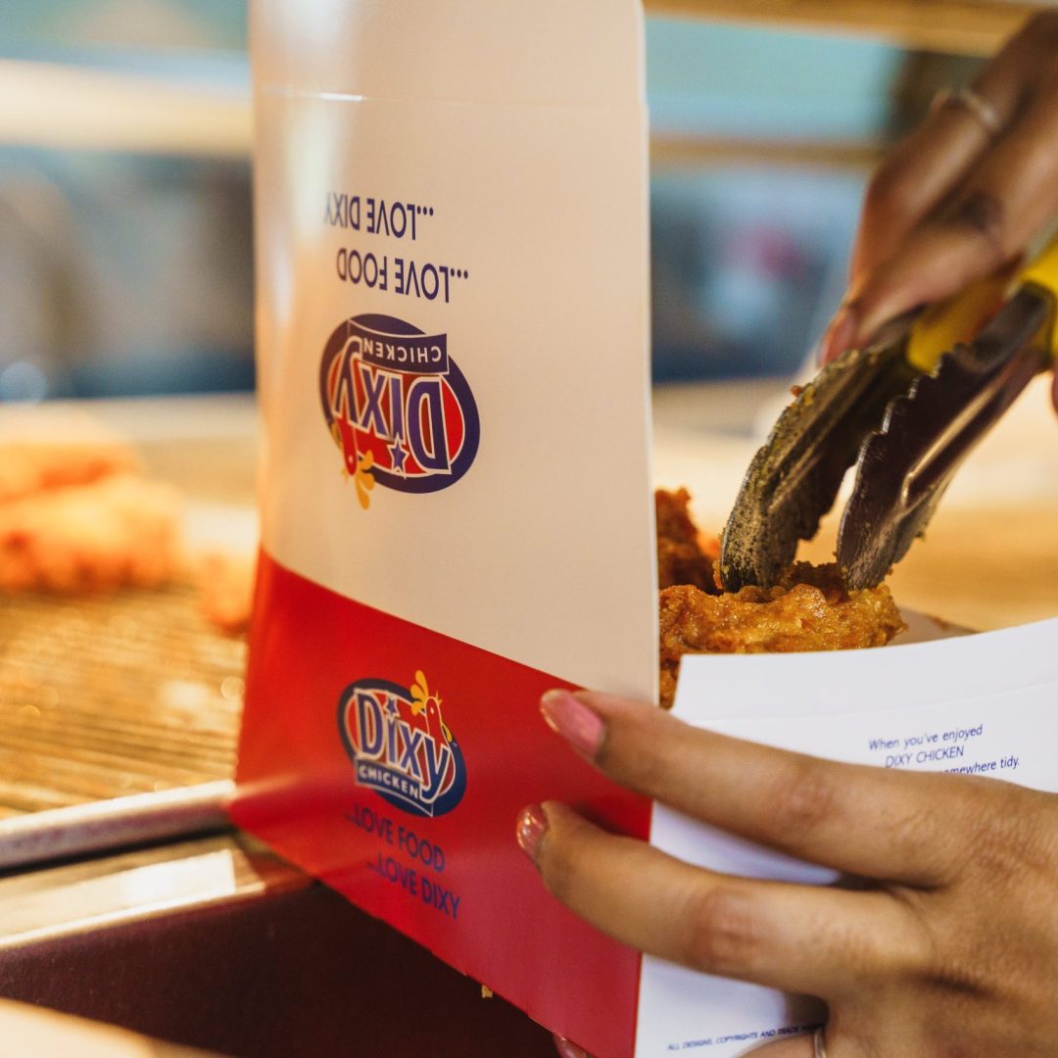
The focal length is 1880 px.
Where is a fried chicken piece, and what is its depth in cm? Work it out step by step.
Pixel: (775, 619)
Opposite edges: (662, 634), (895, 604)
Apparent span = √((895 − 662)² + (634 − 604)²) = 235 px
Actual span ≈ 4.8 cm
Distance = focal length × actual span ÷ apparent span = 1880 × 4.8 ÷ 235 = 38.4 cm
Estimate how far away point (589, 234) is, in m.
0.347
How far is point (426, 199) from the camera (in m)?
0.377
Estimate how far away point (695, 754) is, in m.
0.346
